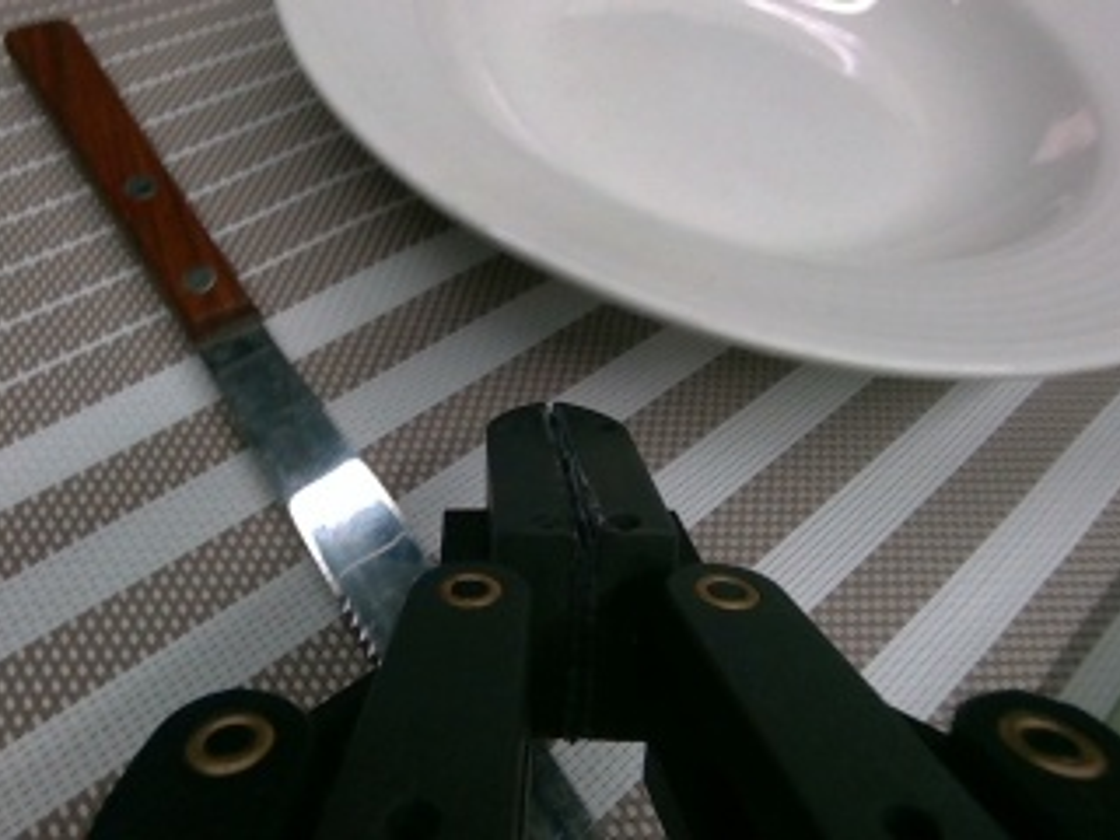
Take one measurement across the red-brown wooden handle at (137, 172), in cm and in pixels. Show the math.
Physical size ≈ 1.3 cm
Opposite edges: (103, 194), (159, 158)
Size in pixels = √((159 - 103)² + (194 - 158)²) = 67 px
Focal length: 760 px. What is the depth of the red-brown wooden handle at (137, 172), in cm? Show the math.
Depth = focal length × physical size / size in pixels = 760 × 1.3 / 67 = 14.7 cm
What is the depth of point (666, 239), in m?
0.13
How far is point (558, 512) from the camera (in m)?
0.08
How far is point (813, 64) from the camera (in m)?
0.20
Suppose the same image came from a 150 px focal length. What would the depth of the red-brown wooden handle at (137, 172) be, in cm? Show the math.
Depth = focal length × physical size / size in pixels = 150 × 1.3 / 67 = 2.9 cm
